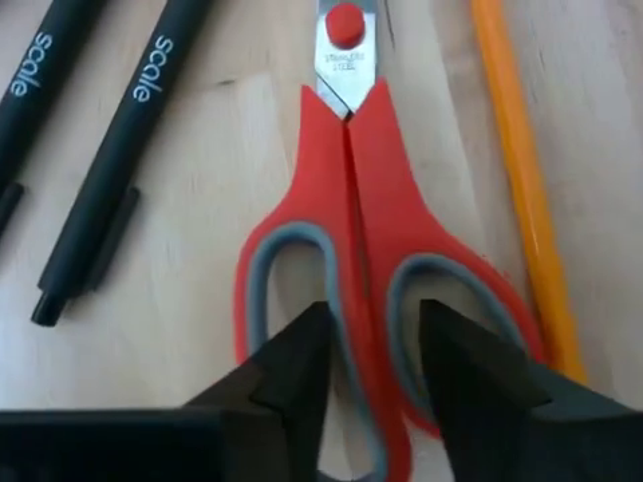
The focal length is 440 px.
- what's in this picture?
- A pair of scissors with red and grey handles lies on a light wooden surface between black pens and an orange pencil, with the black gripper fingers at the bottom.
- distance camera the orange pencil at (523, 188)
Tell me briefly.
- Depth: 9.7 centimetres.
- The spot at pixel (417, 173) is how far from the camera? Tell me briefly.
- Somewhere near 10.1 centimetres.
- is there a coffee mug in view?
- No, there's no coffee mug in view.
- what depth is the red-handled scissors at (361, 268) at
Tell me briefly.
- The camera is 9.8 centimetres from the red-handled scissors at (361, 268).
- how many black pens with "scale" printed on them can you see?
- There are two black pens marked "scale".
